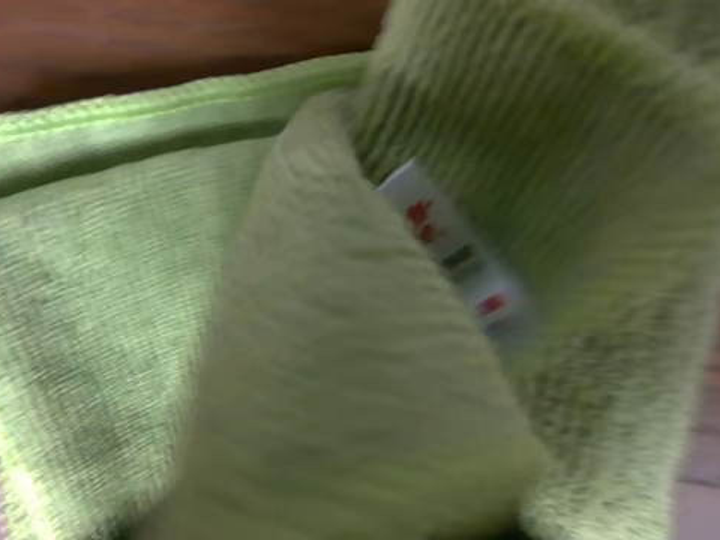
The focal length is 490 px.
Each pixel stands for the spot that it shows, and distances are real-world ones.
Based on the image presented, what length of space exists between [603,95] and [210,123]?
0.08m

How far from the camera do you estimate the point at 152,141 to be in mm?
102

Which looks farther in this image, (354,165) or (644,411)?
(644,411)

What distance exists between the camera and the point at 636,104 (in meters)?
0.11

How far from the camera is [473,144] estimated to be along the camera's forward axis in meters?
0.11

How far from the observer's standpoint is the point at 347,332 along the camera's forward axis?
80 mm

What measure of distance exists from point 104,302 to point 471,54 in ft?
0.30

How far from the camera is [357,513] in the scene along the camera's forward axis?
6.9cm

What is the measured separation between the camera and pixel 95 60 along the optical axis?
0.331 ft

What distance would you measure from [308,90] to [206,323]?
5.7cm

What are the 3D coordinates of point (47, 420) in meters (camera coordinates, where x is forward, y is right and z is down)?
(0.096, -0.066, 0.032)

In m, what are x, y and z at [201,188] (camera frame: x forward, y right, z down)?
(0.102, -0.034, -0.018)

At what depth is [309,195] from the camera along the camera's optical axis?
0.300 ft

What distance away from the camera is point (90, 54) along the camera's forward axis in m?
0.10

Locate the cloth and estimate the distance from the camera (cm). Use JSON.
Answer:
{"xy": [65, 345], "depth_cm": 9.7}

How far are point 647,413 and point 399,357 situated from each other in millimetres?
80

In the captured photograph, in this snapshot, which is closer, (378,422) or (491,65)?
(378,422)

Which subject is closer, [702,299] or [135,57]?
[135,57]
